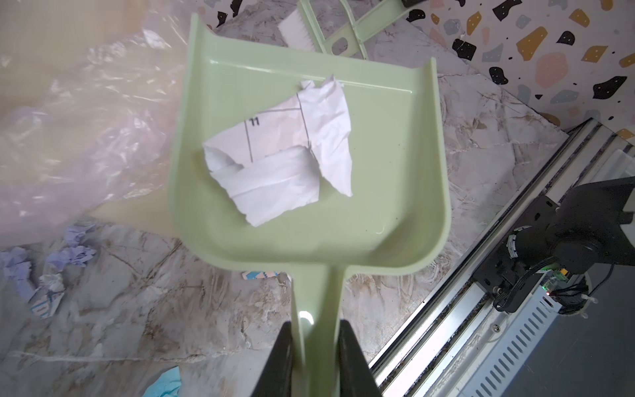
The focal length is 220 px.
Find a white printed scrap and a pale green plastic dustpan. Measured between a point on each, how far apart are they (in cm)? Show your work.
White printed scrap: at (268, 159), depth ~ 11.1 cm
Pale green plastic dustpan: at (378, 232), depth ~ 12.0 cm
Offset in the image plane ~ 6.7 cm
Depth offset = 12.0 - 11.1 = 0.9 cm
Distance = sqrt(offset in the image plane**2 + depth offset**2) = sqrt(6.7**2 + 0.9**2) = 6.8 cm
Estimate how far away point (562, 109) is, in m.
0.468
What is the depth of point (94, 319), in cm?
34.8
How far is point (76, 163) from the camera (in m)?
0.153
